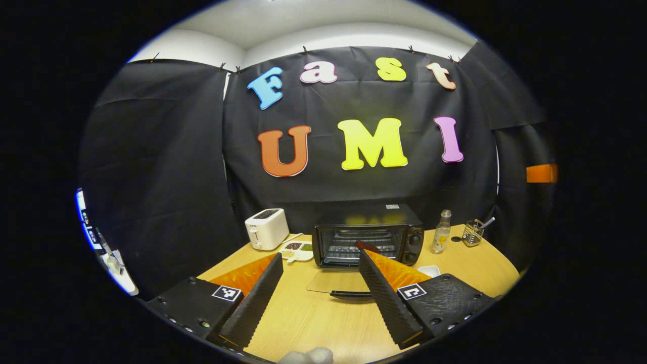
Looking at this photo, what's the depth of the dark handle at (353, 294)?
Options: 29.8 centimeters | 58.1 centimeters
29.8 centimeters
In terms of distance to the camera, which is greater: the small white tray at (430, 270) or the black electric oven at (367, 237)?
Options: the small white tray | the black electric oven
the black electric oven
depth of the point at (364, 177)
Options: 155.1 centimeters | 36.4 centimeters | 75.2 centimeters | 320.1 centimeters
75.2 centimeters
Camera-to-white toaster at (266, 228) range?
Options: 58.2 centimeters | 165.4 centimeters | 98.1 centimeters
58.2 centimeters
How far is the point at (315, 262) from me, looking through this camera?
Options: 21.1 centimeters | 77.2 centimeters | 50.1 centimeters | 32.5 centimeters
50.1 centimeters
Estimate the camera's range to the point at (429, 117).
Options: 65.4 centimeters | 42.3 centimeters
65.4 centimeters
which one is more distant the point at (246, 111) or the point at (204, 195)
Options: the point at (246, 111) | the point at (204, 195)
the point at (246, 111)
Has the point at (246, 170) got more than 200 centimeters of space between it and the camera?
Options: Yes | No
No
